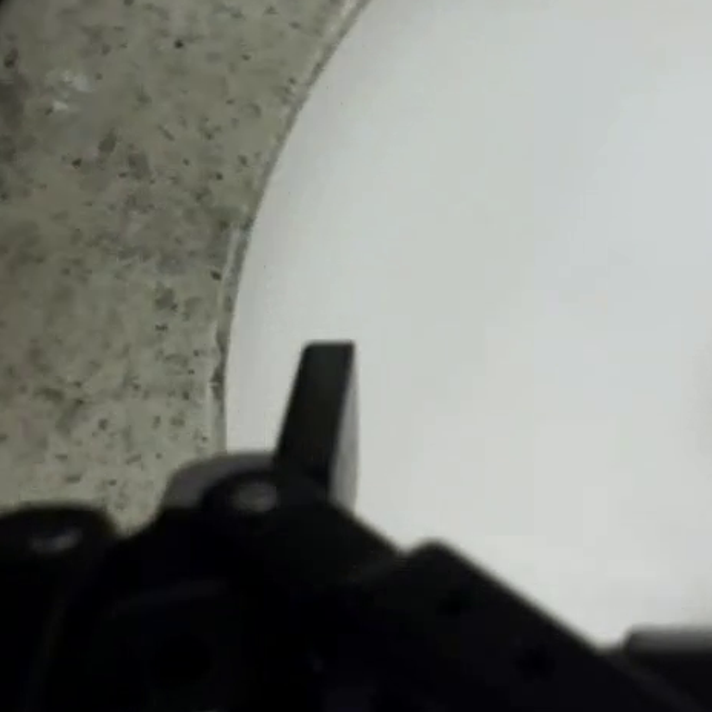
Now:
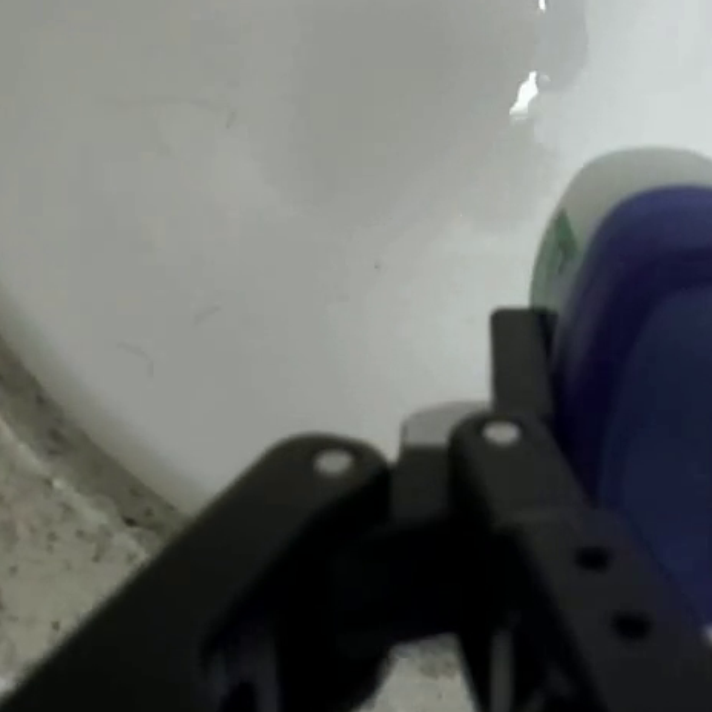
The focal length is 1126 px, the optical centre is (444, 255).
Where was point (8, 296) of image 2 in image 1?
hidden
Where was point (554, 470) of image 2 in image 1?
on the gripper
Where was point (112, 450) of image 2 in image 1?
hidden
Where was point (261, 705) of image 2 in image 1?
on the gripper
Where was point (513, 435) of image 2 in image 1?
on the gripper
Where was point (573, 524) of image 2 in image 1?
on the gripper
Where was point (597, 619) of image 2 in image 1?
on the gripper
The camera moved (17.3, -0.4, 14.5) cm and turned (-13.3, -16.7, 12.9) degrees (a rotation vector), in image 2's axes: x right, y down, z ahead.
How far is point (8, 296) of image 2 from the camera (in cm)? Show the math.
Same point in image 1: hidden, so can't triangulate
Depth by eye ~ 26.6 cm
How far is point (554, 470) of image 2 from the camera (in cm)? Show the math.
Same point in image 1: it moves with the camera, so can't triangulate
Depth by eye ~ 11.9 cm
